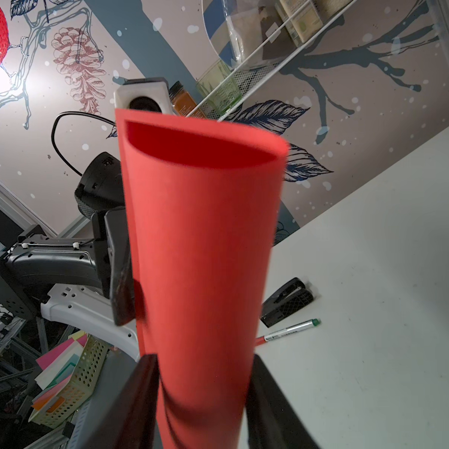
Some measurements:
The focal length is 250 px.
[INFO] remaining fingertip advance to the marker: 9.9in.
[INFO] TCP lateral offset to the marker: 7.6in right.
